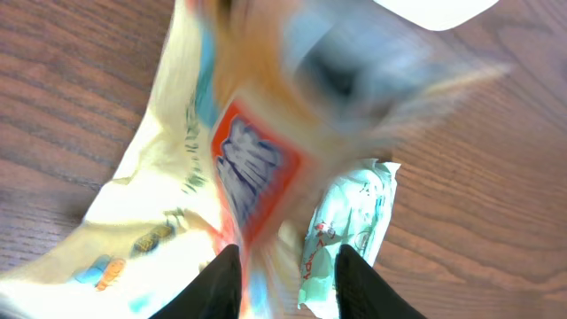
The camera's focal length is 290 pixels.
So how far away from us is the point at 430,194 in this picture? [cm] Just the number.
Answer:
25.0
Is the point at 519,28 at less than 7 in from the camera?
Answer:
no
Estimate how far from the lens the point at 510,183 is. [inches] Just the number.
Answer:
11.6
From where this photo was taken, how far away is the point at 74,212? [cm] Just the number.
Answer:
15.0
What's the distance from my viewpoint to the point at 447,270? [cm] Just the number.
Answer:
26.5
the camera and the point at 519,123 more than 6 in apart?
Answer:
yes
